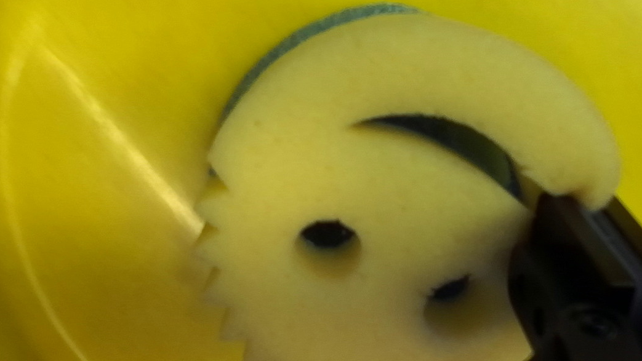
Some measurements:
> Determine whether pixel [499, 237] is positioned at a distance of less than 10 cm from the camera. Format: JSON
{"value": false}
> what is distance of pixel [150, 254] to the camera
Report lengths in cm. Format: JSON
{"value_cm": 18.6}
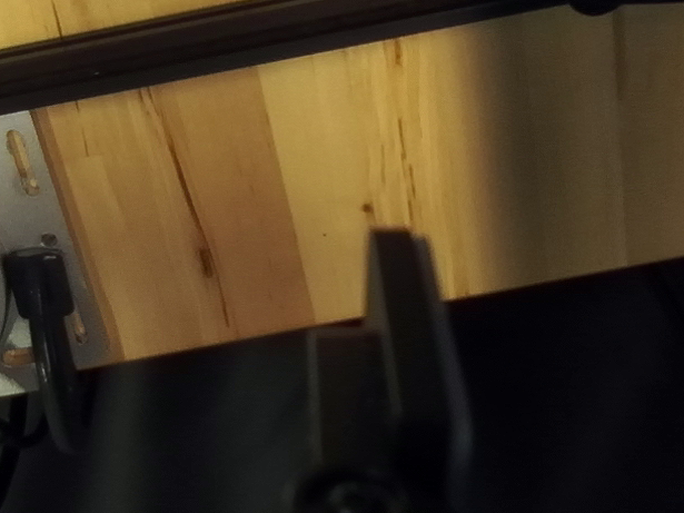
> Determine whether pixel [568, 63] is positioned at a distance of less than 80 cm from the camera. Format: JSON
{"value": true}
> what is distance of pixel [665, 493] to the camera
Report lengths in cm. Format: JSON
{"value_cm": 64.8}
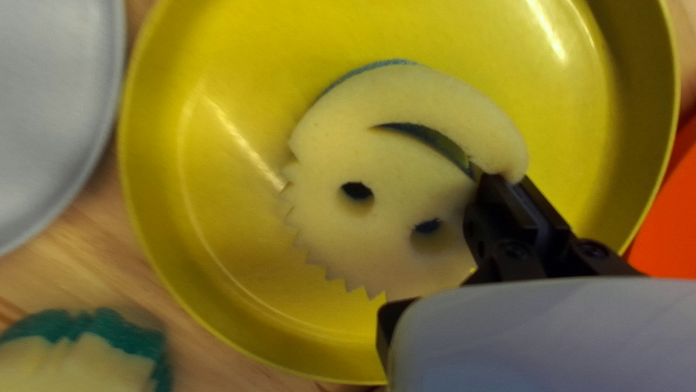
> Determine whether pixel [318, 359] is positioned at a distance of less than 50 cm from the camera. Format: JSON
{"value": true}
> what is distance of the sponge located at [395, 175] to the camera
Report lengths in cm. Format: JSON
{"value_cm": 14.9}
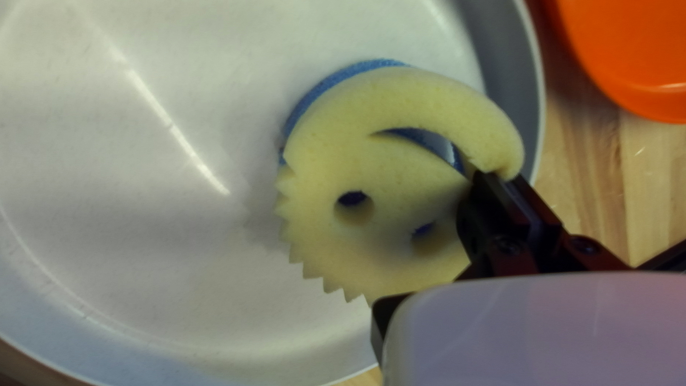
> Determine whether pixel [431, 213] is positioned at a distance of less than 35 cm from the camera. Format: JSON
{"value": true}
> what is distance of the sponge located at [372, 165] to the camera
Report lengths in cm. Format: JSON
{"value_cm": 14.1}
